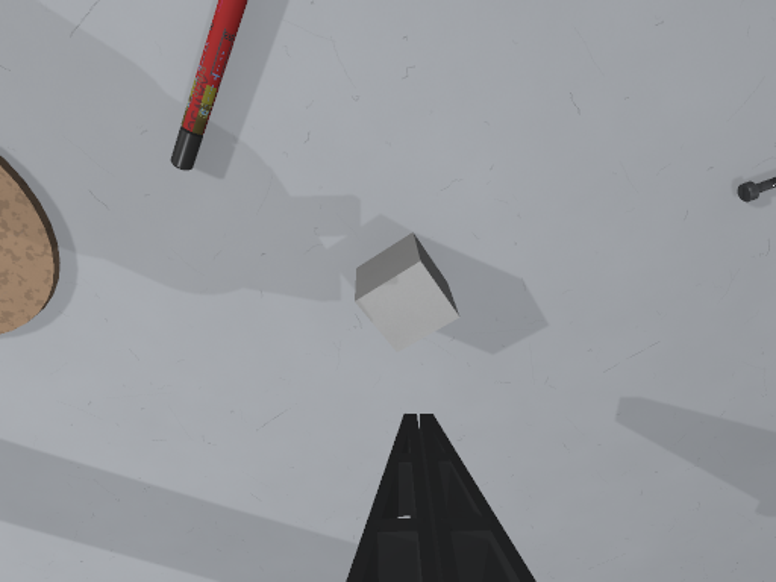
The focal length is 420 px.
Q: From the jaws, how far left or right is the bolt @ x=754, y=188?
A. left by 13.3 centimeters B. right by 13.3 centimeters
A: B.
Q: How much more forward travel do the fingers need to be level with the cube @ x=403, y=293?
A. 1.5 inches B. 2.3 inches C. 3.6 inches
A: A.
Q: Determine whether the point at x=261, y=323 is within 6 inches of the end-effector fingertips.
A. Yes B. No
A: A.
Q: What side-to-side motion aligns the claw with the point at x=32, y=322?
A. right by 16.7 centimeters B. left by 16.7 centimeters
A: B.
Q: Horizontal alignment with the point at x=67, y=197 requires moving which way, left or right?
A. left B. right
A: A.
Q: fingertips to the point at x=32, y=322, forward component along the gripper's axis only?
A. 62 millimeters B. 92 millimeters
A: A.
